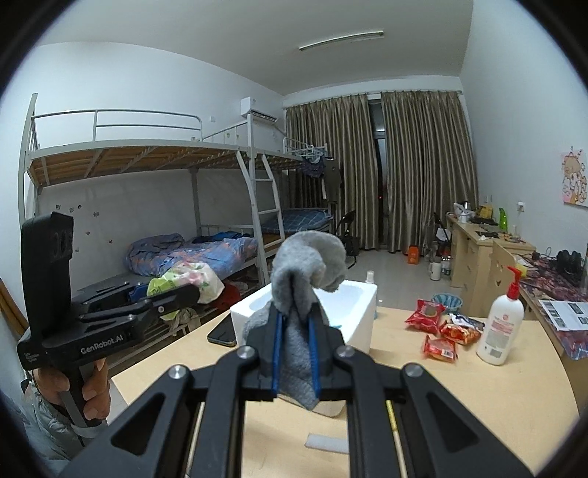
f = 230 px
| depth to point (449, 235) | 246 cm. |
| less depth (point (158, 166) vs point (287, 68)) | Point (158, 166). |
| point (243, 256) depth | 182 cm. |
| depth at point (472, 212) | 207 cm. |
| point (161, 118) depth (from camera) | 195 cm. |
